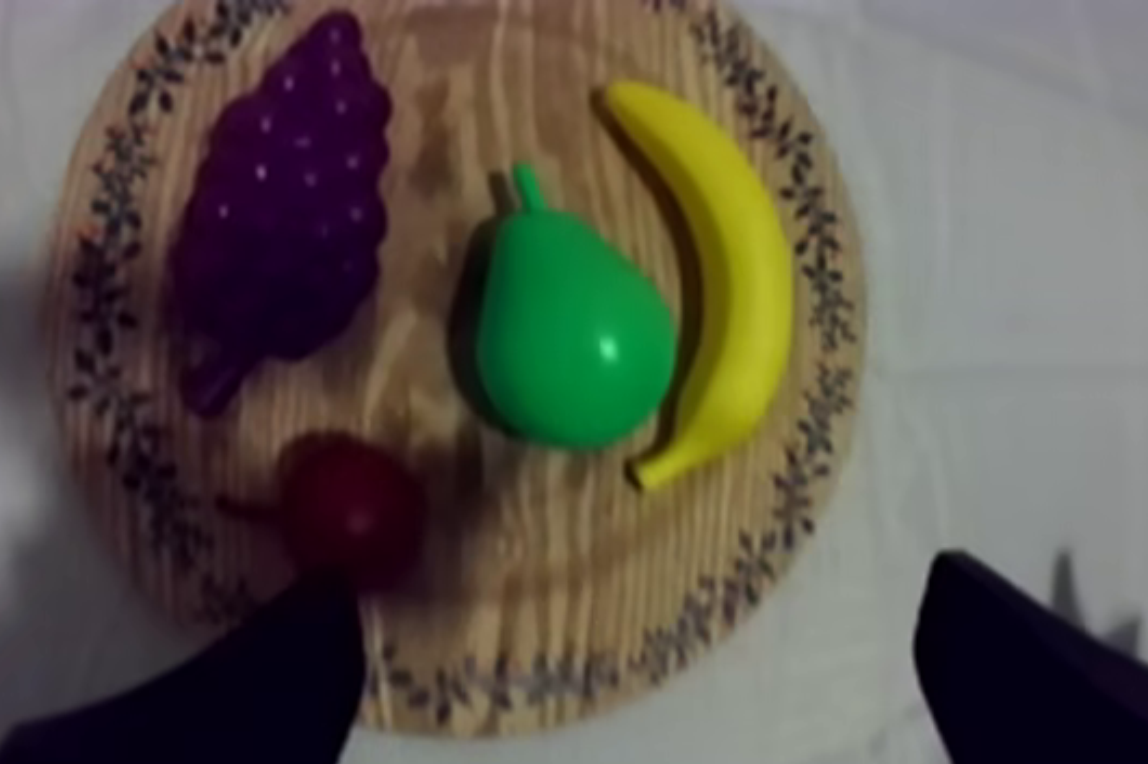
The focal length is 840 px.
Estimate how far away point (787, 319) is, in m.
0.317
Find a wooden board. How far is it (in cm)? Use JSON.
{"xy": [451, 89], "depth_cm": 30.1}
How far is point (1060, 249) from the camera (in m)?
0.455
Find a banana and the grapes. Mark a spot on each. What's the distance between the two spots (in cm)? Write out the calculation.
Banana: pixel (720, 260), depth ≈ 31.4 cm
Grapes: pixel (276, 204), depth ≈ 22.7 cm
Difference in the image plane ≈ 13.9 cm
Depth difference = 31.4 - 22.7 = 8.7 cm
Distance = √(difference in the image plane² + depth difference²) = √(13.9² + 8.7²) = 16.4 cm
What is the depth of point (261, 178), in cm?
22.5
